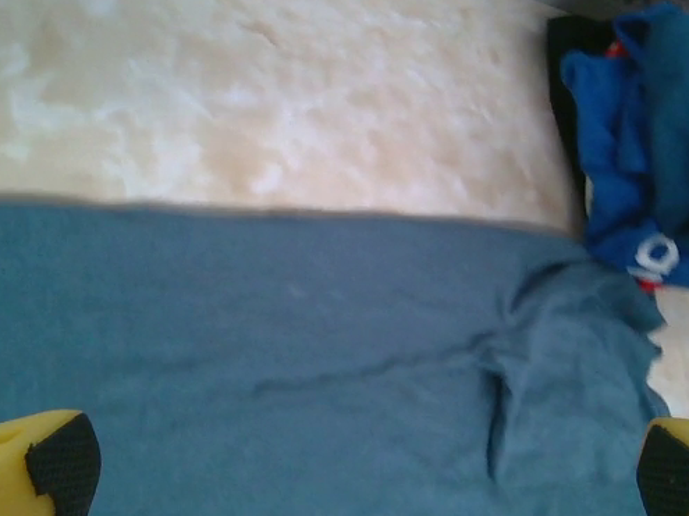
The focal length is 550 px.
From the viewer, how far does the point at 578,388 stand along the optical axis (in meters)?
0.43

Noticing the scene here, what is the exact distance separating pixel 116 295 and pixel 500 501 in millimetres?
278

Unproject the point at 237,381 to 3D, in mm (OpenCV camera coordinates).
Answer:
(-58, 67, 301)

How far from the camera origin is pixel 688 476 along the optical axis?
80mm

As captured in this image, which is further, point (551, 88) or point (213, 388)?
point (551, 88)

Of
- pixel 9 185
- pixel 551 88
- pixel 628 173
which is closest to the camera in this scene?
pixel 9 185

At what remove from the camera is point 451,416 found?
36.5cm

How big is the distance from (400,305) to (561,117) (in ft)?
0.88

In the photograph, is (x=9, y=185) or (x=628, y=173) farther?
(x=628, y=173)

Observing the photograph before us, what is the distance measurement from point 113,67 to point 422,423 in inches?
11.15

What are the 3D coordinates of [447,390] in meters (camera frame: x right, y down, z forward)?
(0.069, 0.089, 0.368)

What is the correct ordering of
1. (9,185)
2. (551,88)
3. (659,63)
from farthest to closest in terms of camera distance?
1. (551,88)
2. (659,63)
3. (9,185)

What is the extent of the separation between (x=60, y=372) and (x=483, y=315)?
0.27 metres

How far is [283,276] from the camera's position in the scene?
329mm

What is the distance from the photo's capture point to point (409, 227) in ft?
1.27

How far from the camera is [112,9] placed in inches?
12.40

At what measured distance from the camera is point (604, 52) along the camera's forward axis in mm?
472

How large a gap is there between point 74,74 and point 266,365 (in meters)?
0.19

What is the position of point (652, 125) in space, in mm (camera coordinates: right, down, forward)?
(229, -98, 395)

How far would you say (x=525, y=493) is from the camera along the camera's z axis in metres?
0.38

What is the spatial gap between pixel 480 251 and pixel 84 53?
293 mm

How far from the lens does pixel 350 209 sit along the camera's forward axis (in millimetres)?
365

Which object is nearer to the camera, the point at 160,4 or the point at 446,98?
the point at 160,4
